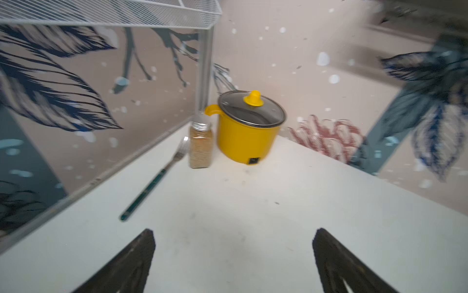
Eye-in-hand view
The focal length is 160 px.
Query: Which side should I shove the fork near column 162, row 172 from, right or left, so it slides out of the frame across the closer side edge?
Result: right
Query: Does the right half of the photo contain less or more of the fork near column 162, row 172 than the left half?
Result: less
